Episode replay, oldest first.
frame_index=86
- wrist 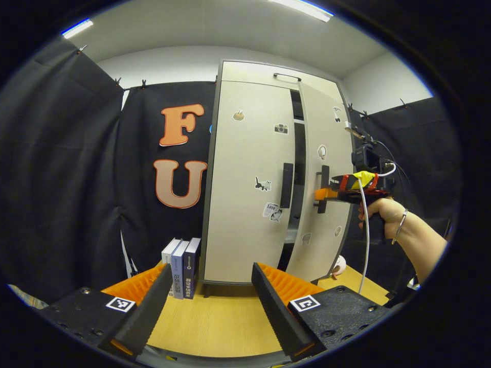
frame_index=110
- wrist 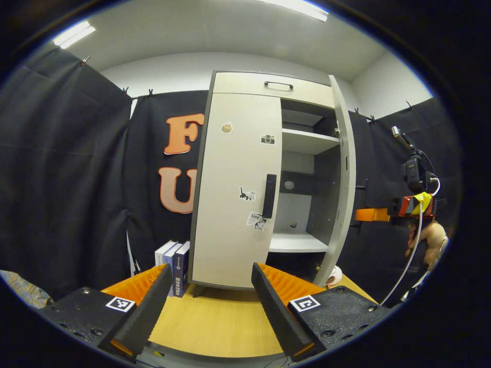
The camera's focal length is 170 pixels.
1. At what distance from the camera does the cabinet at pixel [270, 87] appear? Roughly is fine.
Maybe 542 millimetres.
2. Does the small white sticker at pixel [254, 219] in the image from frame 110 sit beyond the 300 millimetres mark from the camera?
yes
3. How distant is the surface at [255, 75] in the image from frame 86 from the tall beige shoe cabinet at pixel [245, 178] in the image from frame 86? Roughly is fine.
roughly 456 millimetres
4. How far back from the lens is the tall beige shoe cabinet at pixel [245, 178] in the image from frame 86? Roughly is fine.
It's 493 millimetres away.
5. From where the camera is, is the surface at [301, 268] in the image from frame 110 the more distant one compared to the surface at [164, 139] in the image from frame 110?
no
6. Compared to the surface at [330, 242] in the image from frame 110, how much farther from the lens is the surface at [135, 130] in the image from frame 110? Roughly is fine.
The surface at [135, 130] in the image from frame 110 sits 398 millimetres further back.
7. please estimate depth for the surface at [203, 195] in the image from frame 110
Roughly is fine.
Looks like 514 millimetres.
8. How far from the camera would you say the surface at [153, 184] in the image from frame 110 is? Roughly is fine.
Roughly 955 millimetres from the viewpoint.
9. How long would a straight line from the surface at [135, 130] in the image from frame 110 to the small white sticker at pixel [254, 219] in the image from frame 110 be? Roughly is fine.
That's roughly 1065 millimetres.
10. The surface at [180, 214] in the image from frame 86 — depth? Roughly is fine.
Estimated at 898 millimetres.
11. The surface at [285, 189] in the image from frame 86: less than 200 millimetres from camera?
no
